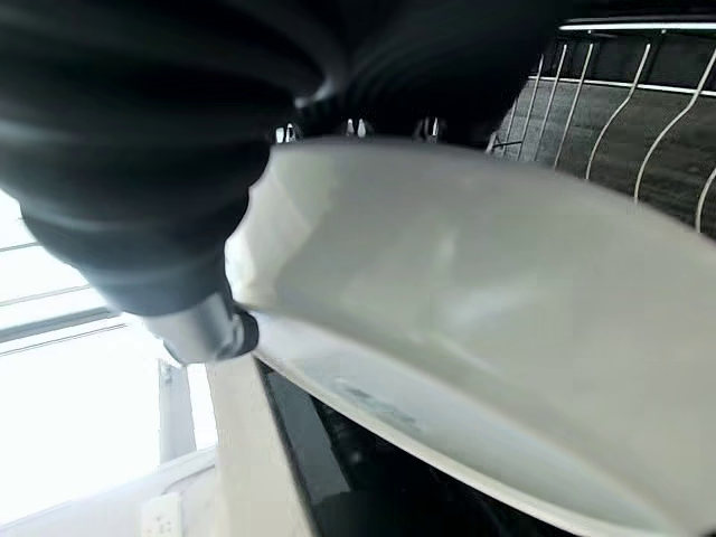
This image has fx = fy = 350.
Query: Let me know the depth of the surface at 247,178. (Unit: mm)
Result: 63 millimetres
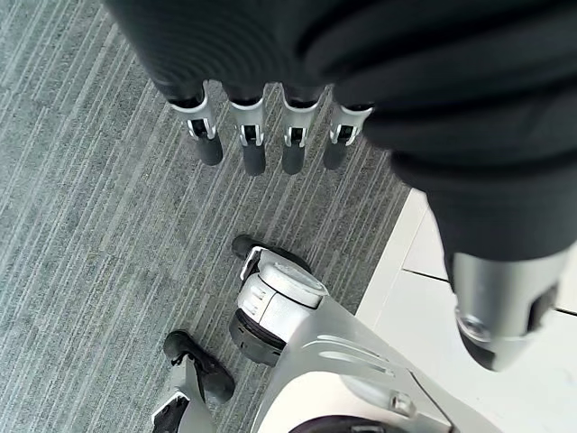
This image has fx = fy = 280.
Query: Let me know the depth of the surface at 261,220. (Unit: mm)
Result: 616 millimetres
